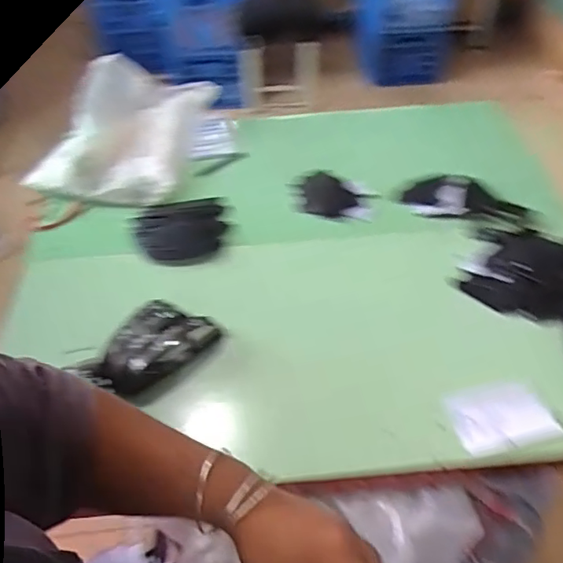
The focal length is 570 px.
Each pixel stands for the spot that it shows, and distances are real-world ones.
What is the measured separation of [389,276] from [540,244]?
0.30 m

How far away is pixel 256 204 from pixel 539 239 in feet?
1.92

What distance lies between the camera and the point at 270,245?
1.16 meters

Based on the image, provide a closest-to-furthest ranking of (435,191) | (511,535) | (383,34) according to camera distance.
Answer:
(511,535) → (435,191) → (383,34)

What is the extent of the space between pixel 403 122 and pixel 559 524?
121.3 centimetres

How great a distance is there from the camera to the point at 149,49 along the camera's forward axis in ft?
6.92

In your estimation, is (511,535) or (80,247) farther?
(80,247)

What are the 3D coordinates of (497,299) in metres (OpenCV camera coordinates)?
(0.406, 0.035, 1.070)

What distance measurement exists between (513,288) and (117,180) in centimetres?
82.6

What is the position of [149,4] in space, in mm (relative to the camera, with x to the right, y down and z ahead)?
(-409, -860, 1766)

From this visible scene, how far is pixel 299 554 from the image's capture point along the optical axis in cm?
39.3

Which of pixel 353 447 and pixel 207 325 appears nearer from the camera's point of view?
pixel 207 325

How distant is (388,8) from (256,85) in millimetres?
625

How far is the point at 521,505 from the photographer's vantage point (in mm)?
893

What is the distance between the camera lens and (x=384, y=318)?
118.7 cm

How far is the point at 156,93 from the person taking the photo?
4.254 ft

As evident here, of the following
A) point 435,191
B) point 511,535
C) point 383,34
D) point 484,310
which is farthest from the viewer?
point 383,34

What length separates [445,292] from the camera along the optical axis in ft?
3.67

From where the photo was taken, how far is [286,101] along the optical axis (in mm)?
2476

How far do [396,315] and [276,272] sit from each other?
265 mm

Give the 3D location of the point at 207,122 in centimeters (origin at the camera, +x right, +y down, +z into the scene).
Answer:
(-16.3, -35.3, 126.1)

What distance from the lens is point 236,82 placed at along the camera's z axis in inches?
90.21

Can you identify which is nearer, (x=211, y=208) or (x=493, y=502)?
(x=493, y=502)
